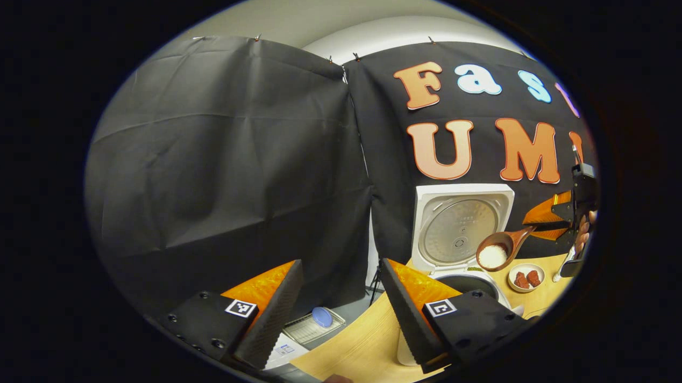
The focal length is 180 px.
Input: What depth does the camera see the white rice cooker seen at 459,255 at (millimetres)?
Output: About 342mm.
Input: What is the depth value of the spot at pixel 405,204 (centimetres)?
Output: About 97.1cm.
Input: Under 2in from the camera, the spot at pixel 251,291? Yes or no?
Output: No.
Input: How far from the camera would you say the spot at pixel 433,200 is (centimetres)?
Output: About 31.1cm.
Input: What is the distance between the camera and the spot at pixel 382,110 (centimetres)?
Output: About 92.2cm.
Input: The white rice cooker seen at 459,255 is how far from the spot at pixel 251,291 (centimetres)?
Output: About 46.4cm.
